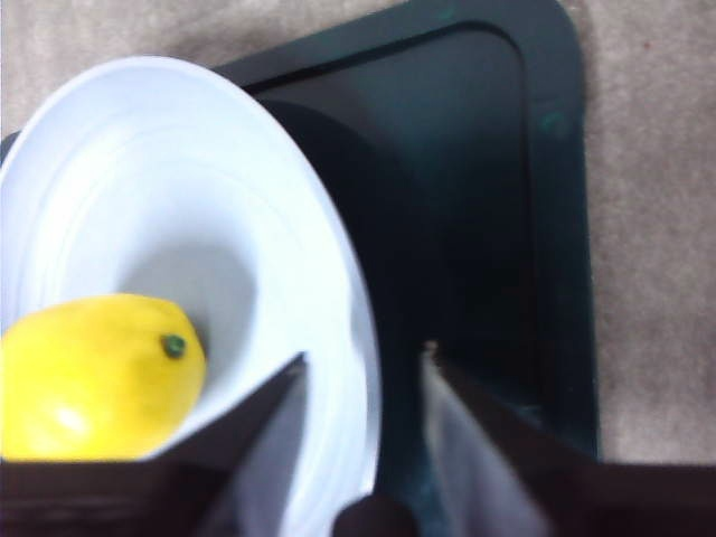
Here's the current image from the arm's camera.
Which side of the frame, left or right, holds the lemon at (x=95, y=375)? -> left
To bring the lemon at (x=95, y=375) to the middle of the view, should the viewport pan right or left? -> left
